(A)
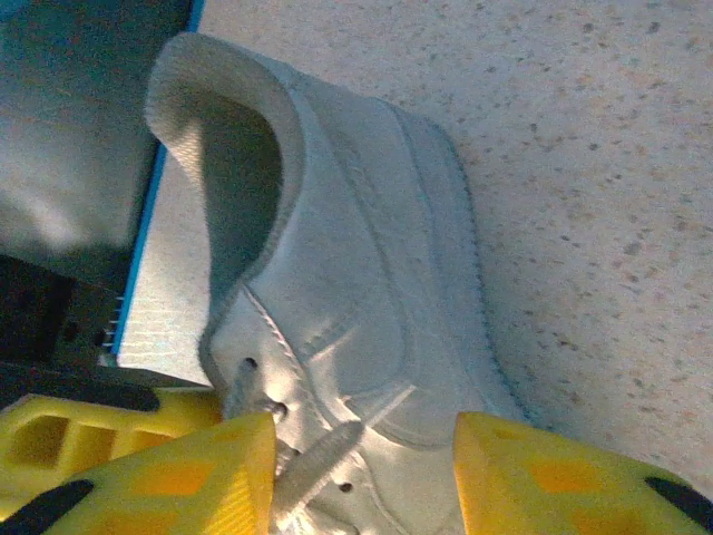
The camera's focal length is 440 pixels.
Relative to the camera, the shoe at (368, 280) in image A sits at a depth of 126 millimeters.
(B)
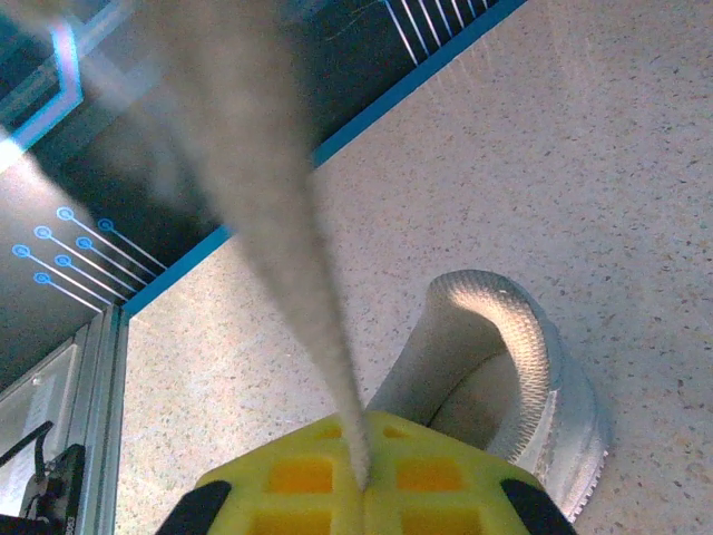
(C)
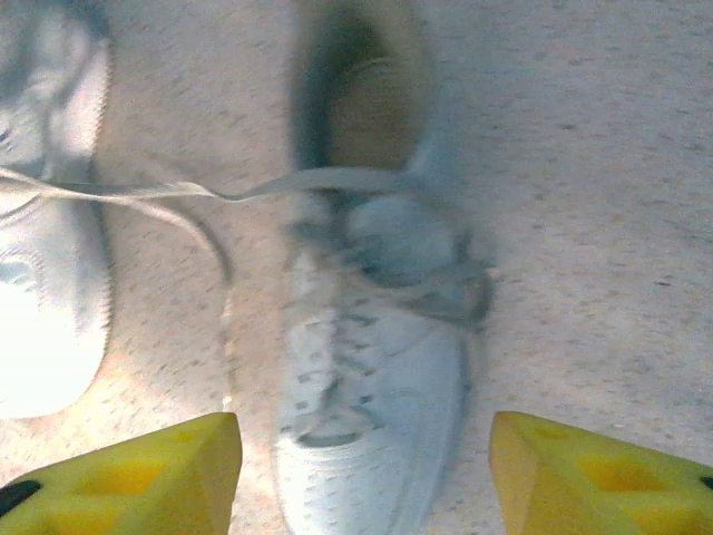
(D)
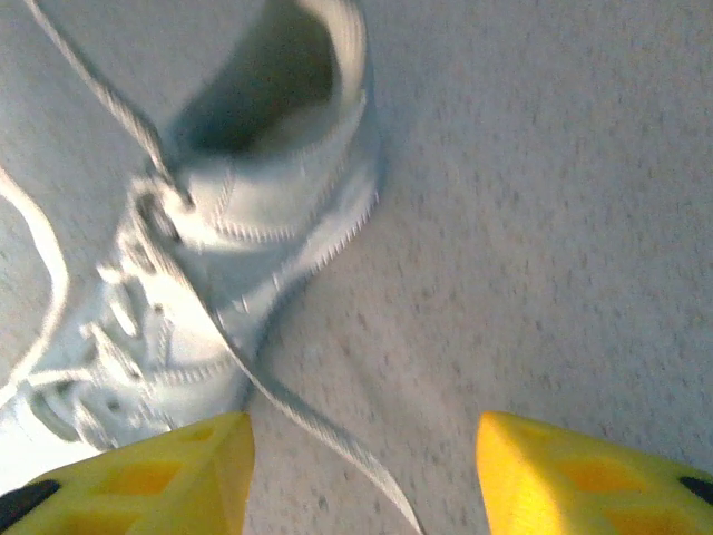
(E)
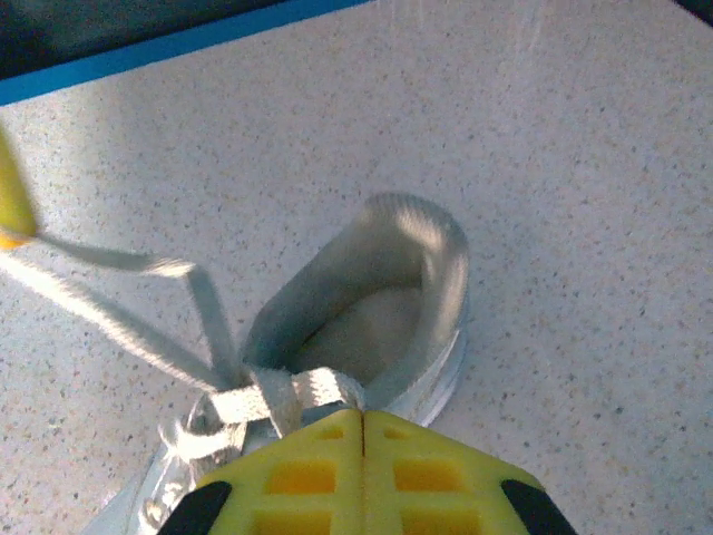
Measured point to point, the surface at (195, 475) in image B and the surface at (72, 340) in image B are 375 millimeters apart.
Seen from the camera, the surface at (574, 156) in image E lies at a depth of 314 millimeters.
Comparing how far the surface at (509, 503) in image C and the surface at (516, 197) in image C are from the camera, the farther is the surface at (516, 197) in image C.
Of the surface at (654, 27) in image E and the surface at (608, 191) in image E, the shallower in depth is the surface at (608, 191) in image E.
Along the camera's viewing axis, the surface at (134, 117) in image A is 496 millimeters out.
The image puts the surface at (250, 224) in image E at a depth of 309 millimeters.
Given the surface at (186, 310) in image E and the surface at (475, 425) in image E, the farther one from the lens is the surface at (186, 310) in image E.
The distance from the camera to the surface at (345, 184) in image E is 320 millimeters.
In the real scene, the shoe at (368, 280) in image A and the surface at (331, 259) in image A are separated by 13 millimeters, point to point.
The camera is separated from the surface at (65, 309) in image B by 578 millimeters.
